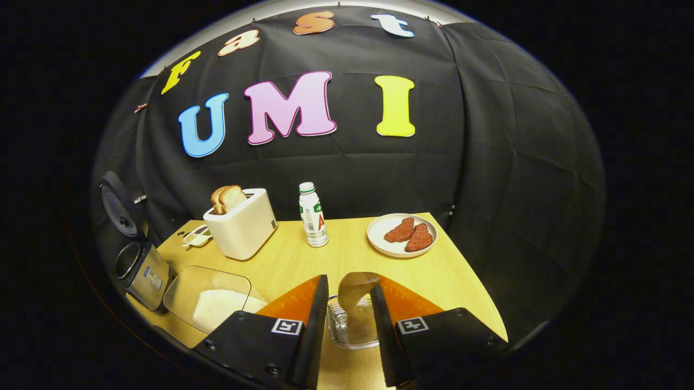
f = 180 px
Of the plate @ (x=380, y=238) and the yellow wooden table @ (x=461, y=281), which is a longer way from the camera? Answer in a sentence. In this photo, of the plate @ (x=380, y=238) and the yellow wooden table @ (x=461, y=281), the more distant one is the plate.
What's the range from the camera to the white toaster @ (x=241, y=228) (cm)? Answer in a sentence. From the viewpoint of this photo, the white toaster @ (x=241, y=228) is 40.5cm away.
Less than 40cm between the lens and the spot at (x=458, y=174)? no
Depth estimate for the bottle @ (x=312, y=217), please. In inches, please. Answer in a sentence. The z-distance from the camera to the bottle @ (x=312, y=217) is 17.8in.
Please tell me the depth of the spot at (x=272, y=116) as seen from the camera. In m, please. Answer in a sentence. The spot at (x=272, y=116) lies at roughly 0.567m from the camera.
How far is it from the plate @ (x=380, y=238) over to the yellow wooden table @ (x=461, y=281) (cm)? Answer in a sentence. The estimated distance from the yellow wooden table @ (x=461, y=281) to the plate @ (x=380, y=238) is 27.1cm.
